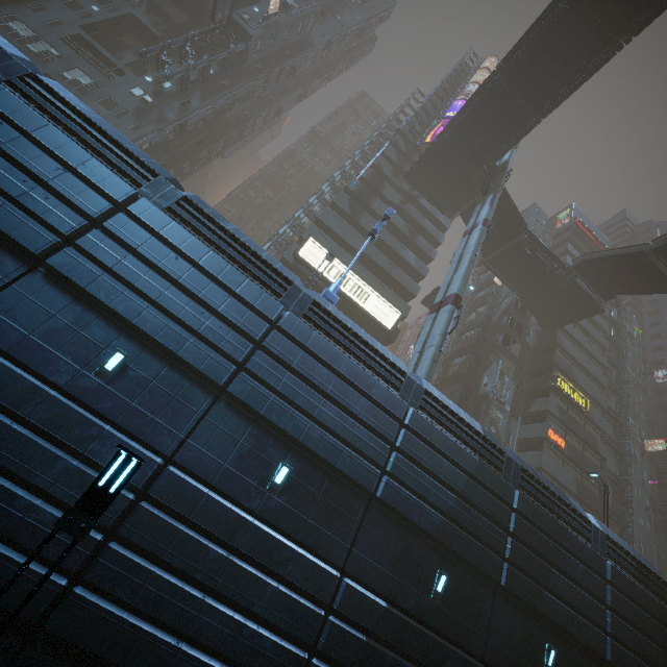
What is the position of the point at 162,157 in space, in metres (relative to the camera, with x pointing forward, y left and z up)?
(34.81, 17.90, 18.33)

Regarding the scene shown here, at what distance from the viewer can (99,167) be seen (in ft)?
34.7

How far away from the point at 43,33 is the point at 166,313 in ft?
113

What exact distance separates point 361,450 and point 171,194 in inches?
440

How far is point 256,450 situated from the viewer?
393 inches

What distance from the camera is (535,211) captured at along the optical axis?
49.8 metres

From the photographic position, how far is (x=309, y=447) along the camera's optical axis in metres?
10.5

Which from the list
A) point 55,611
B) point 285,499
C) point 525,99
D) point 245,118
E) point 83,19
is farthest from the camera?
point 245,118

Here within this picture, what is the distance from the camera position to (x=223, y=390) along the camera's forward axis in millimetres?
10352

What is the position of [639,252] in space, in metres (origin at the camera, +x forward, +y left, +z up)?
(27.11, -24.86, 6.57)

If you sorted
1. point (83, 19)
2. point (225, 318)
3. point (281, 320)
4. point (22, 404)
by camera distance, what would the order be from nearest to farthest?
point (22, 404), point (225, 318), point (281, 320), point (83, 19)

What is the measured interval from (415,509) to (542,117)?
3328 centimetres

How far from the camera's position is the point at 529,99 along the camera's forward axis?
1075 inches

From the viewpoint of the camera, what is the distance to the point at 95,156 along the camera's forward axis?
1106 centimetres

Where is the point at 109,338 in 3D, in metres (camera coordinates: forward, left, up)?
(9.26, 6.21, -0.13)

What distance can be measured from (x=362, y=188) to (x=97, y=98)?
23.7m

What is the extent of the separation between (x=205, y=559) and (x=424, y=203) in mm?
38856

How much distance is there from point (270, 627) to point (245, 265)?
428 inches

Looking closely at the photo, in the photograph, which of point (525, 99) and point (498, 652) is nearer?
point (498, 652)

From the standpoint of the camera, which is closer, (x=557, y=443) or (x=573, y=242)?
(x=557, y=443)

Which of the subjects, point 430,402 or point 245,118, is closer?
point 430,402

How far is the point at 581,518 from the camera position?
15914 millimetres

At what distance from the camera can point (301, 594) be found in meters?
9.22
